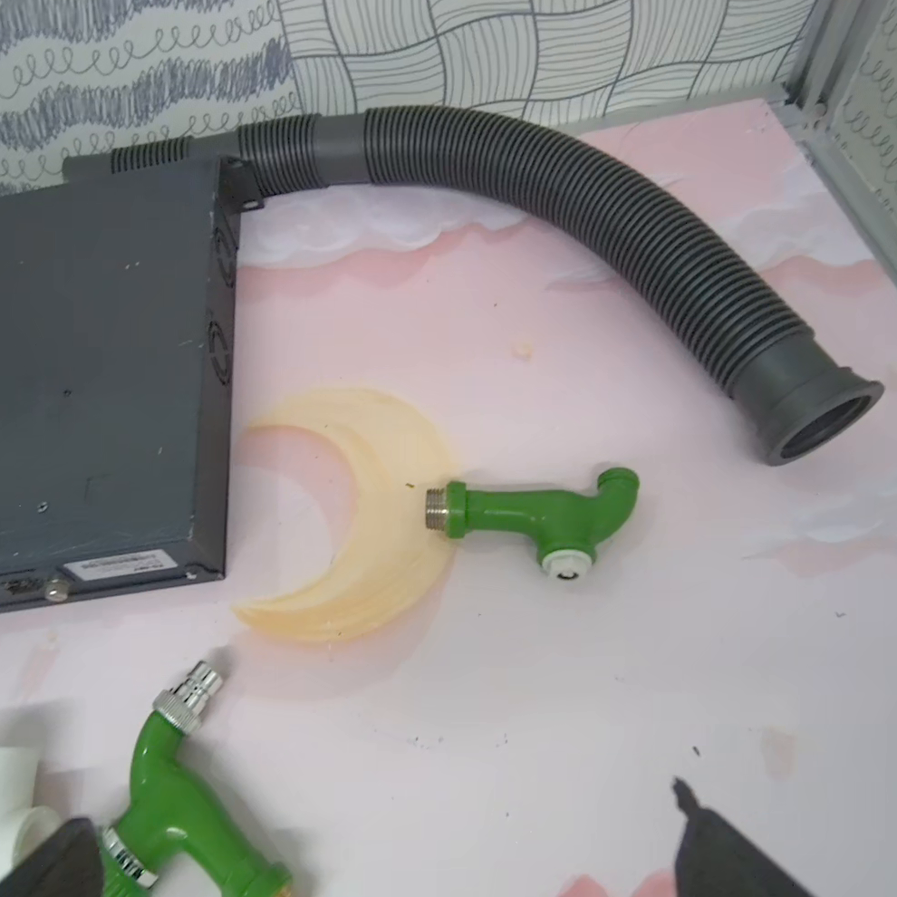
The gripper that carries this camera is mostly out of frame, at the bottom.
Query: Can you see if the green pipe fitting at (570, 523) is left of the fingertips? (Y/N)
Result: N.
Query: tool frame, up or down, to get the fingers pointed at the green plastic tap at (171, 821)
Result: Down.
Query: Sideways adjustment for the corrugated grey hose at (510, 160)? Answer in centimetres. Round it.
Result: 8 cm right.
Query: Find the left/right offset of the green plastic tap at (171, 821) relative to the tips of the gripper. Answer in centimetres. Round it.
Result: 9 cm left.
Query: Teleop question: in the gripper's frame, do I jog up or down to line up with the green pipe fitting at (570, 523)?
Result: Down.
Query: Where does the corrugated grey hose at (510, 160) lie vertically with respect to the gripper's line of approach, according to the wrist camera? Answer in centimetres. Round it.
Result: 10 cm up.
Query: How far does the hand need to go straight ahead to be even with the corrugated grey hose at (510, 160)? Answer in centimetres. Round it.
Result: 38 cm.
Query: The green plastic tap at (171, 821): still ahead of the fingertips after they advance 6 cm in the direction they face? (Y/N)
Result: Y.
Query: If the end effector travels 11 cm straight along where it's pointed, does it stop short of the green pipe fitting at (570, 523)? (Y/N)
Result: Y.
